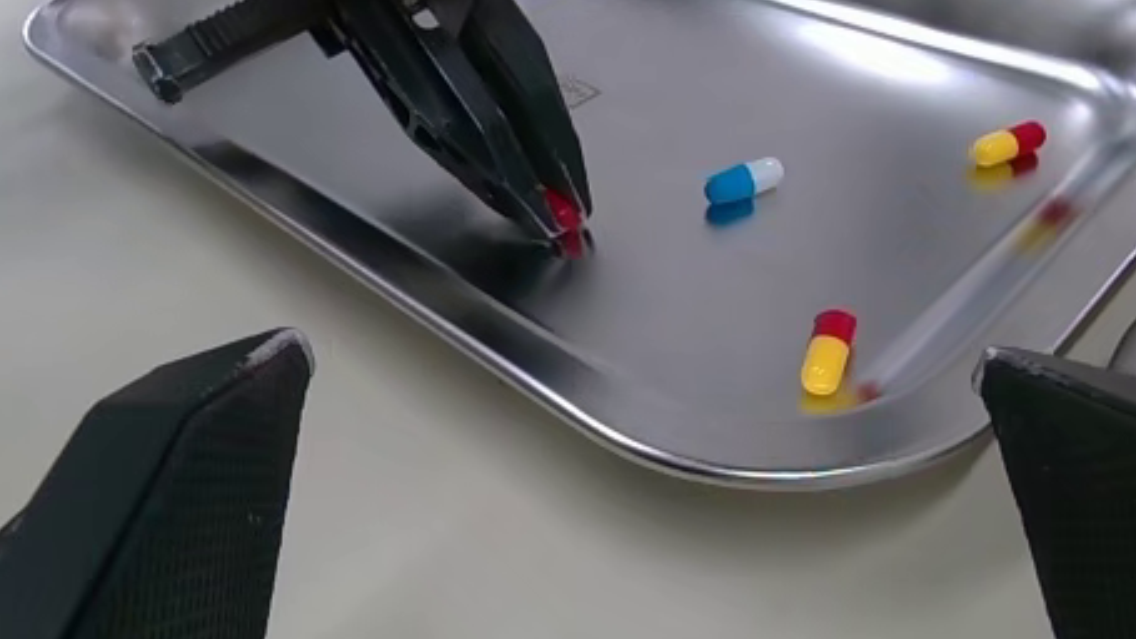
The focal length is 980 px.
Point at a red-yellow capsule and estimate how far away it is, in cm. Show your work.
Pixel: (997, 148)
Endpoints: (973, 156), (1044, 132)
Apparent span = √((1044 - 973)² + (156 - 132)²) = 75 px
Physical span ≈ 1.8 cm
Distance from the camera = focal length · physical span / apparent span = 980 · 1.8 / 75 = 23.5 cm
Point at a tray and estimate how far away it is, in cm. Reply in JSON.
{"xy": [725, 26], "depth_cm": 30.8}
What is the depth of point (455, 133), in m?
0.215
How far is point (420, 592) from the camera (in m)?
0.160
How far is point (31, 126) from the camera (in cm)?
30.4
